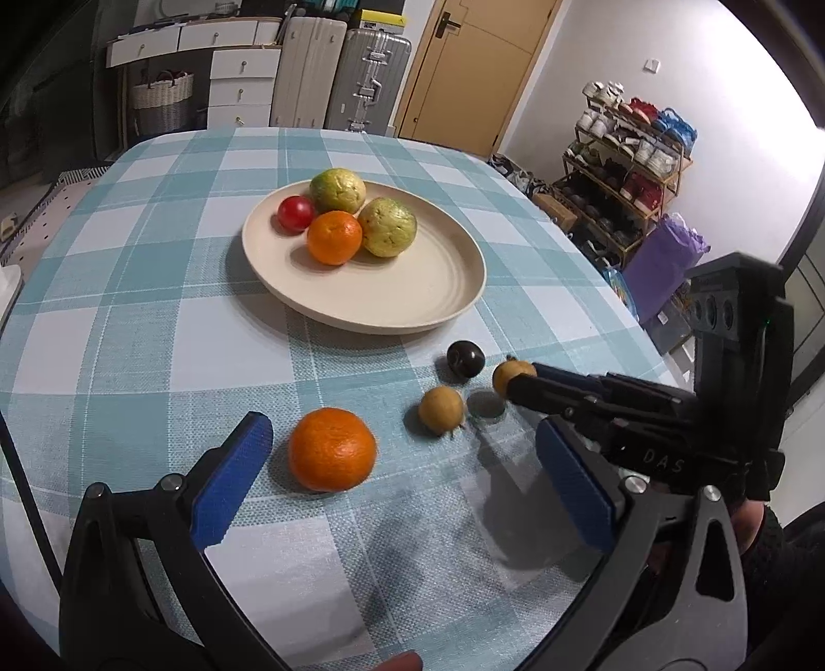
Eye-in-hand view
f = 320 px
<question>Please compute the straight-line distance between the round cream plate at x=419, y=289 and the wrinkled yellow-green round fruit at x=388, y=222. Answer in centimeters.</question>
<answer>Roughly 6 cm in a straight line.</answer>
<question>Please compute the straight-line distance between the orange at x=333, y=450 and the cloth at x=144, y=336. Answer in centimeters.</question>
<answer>Roughly 16 cm in a straight line.</answer>
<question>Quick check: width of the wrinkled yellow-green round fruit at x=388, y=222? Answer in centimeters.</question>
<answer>About 5 cm.</answer>
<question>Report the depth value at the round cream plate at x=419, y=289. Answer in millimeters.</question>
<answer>That's 275 mm.</answer>
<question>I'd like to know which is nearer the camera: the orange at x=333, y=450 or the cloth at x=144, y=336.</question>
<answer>The nearer one is the orange.</answer>
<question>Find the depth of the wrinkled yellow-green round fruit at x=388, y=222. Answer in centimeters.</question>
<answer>The wrinkled yellow-green round fruit at x=388, y=222 sits about 25 cm away.</answer>
